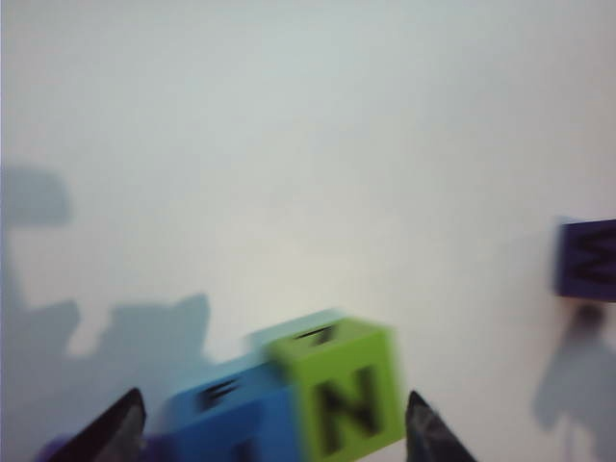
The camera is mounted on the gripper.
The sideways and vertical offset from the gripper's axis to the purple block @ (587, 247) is 18.6cm to the right and 7.0cm down.
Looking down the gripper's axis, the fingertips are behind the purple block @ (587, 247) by 18.5cm.
